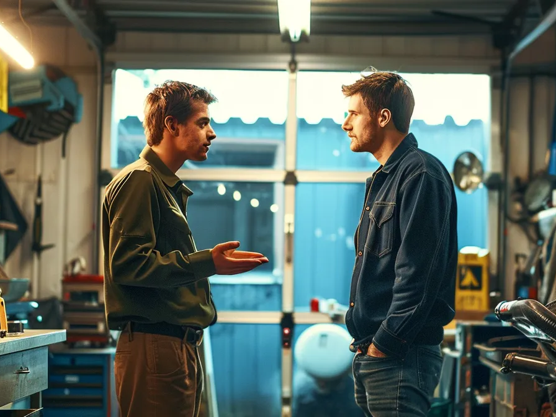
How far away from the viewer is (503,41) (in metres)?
6.62

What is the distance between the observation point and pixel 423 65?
21.8ft

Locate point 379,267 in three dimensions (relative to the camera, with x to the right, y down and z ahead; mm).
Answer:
(304, 177, 2672)

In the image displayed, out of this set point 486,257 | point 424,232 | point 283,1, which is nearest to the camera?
point 424,232

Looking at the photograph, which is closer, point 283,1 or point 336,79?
point 283,1

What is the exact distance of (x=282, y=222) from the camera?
675cm

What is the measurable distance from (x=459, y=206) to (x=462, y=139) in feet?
1.69

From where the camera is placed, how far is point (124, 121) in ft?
22.5

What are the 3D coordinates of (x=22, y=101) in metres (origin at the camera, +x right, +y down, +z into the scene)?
(-1.77, -0.74, 6.36)

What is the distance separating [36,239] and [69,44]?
1.46 m

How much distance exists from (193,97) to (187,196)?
0.35 m

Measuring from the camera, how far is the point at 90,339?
5.86 meters

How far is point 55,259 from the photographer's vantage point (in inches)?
263

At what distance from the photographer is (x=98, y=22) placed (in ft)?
21.8

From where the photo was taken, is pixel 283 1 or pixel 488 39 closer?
pixel 283 1

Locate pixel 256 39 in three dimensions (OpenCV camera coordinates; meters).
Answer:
(-0.16, -1.28, 6.80)

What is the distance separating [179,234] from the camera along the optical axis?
277 centimetres

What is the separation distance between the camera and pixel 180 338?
105 inches

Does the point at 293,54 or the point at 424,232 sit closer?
the point at 424,232

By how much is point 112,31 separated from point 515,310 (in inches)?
196

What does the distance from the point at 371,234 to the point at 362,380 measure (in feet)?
1.45

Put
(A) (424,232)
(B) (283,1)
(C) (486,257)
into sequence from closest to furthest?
(A) (424,232) → (B) (283,1) → (C) (486,257)

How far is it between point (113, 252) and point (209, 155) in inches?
165
